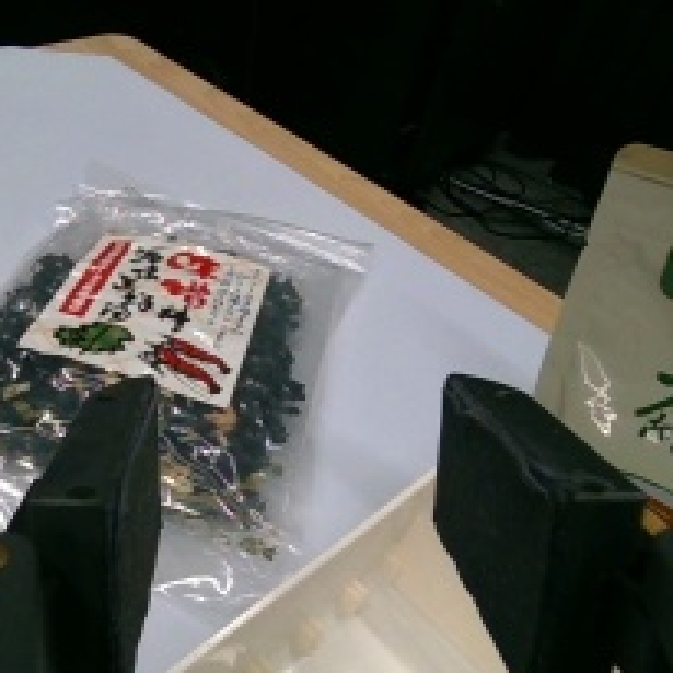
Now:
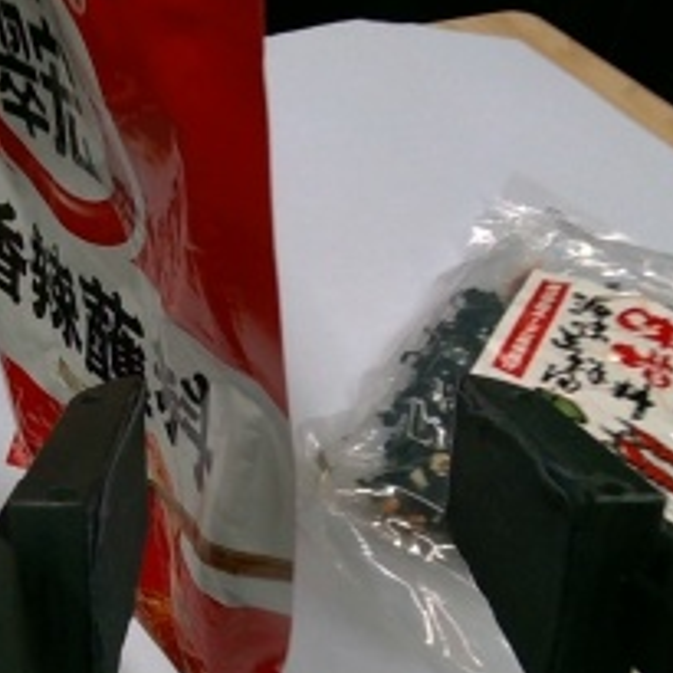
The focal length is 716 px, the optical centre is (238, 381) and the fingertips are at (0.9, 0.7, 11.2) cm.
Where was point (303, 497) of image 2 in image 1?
out of view
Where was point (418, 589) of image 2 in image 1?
out of view
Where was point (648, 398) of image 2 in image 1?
[186, 316]
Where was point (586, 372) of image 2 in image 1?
[136, 304]
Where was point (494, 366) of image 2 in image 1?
[60, 310]
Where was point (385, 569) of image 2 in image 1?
out of view
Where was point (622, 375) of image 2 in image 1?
[166, 302]
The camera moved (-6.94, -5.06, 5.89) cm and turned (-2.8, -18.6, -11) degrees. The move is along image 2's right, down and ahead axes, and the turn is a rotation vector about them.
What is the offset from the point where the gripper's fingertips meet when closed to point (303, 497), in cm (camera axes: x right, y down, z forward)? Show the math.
In image 1: out of view, so can't triangulate
Depth by eye ≈ 27.1 cm
Right of the camera = (x − centre x) × depth ÷ focal length = (303 − 238) × 27.1 ÷ 716 = 2.5 cm
Down from the camera = (y − centre y) × depth ÷ focal length = (497 − 381) × 27.1 ÷ 716 = 4.4 cm
From the fingertips = (right, down, depth) − fingertips = (2.5, 4.4, 27.1) − (0.9, 0.7, 11.2) = (1.6, 3.7, 15.9) cm
Would closing now pinch that exact spot? no
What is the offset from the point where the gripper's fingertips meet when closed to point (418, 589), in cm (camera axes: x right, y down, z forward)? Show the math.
In image 1: out of view, so can't triangulate
Depth by eye ≈ 25.0 cm
Right of the camera = (x − centre x) × depth ÷ focal length = (418 − 238) × 25.0 ÷ 716 = 6.3 cm
Down from the camera = (y − centre y) × depth ÷ focal length = (589 − 381) × 25.0 ÷ 716 = 7.3 cm
From the fingertips = (right, down, depth) − fingertips = (6.3, 7.3, 25.0) − (0.9, 0.7, 11.2) = (5.4, 6.6, 13.8) cm
Would closing now pinch that exact spot? no
